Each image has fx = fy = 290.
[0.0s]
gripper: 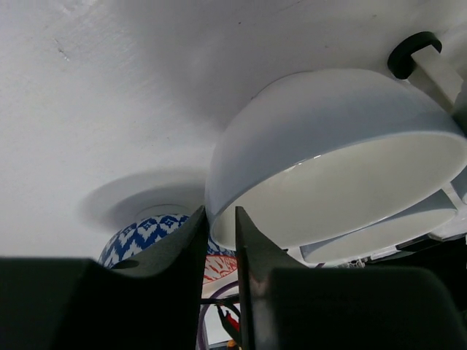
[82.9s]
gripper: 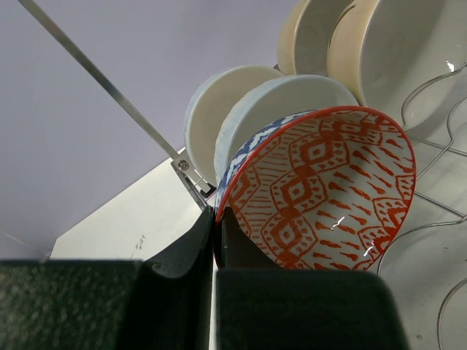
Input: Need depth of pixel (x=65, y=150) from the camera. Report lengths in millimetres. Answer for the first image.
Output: about 155 mm
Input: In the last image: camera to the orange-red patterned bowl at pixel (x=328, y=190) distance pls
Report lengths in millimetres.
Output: about 183 mm
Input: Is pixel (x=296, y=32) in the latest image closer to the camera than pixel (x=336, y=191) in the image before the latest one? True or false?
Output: false
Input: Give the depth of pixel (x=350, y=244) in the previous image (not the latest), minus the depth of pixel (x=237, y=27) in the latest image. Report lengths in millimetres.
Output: -169 mm
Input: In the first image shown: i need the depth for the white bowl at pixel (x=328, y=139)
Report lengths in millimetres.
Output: about 90 mm
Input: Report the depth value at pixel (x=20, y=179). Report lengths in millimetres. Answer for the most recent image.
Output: about 506 mm
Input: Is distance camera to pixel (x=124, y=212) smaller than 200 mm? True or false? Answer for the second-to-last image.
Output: false
